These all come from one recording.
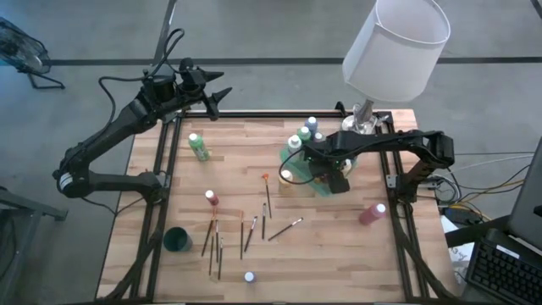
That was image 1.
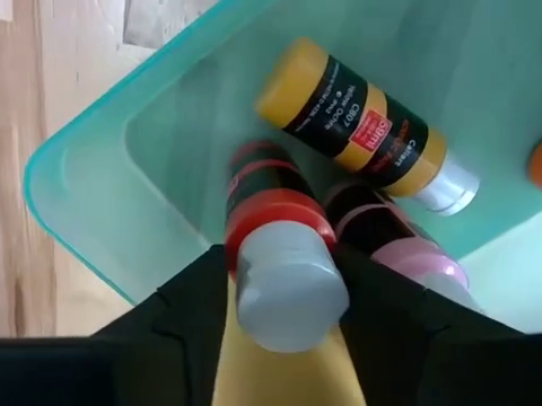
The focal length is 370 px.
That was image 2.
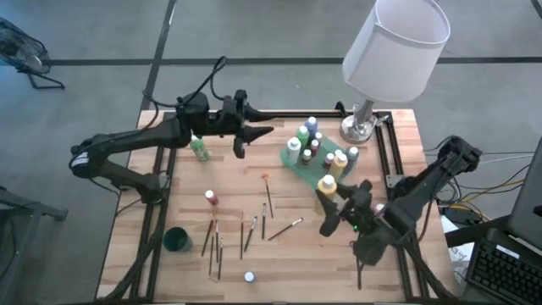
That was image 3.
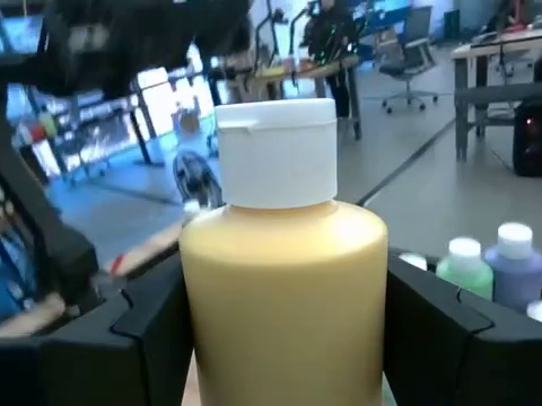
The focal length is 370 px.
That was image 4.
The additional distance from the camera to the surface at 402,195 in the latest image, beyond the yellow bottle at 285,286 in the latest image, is 2611 millimetres.
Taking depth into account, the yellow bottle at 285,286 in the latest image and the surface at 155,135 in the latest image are 5129 millimetres apart.
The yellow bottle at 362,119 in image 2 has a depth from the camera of 138 millimetres.
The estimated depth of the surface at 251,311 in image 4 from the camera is 70 millimetres.
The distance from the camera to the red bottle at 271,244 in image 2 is 92 millimetres.
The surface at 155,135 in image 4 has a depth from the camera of 4862 millimetres.
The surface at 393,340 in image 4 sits 87 millimetres from the camera.
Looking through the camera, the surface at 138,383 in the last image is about 58 millimetres away.
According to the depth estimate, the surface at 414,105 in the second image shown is 173 millimetres from the camera.
